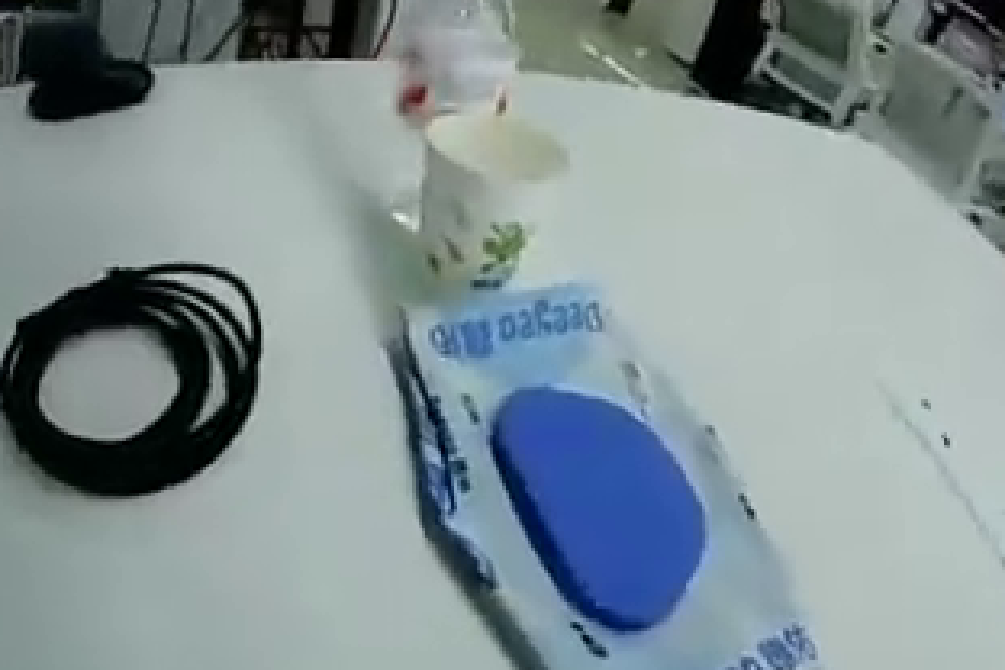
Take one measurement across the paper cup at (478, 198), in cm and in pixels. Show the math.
Physical size ≈ 6.0 cm
Edges: (422, 195), (550, 204)
Apparent size = √((550 - 422)² + (204 - 195)²) = 128 px
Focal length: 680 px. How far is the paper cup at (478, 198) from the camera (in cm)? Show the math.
Distance = focal length · physical size / apparent size = 680 · 6.0 / 128 = 31.9 cm
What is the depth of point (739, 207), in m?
0.52
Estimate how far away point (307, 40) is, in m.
1.58
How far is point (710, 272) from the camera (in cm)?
42.9
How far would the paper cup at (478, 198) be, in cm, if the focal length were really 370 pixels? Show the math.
Distance = focal length · physical size / apparent size = 370 · 6.0 / 128 = 17.3 cm
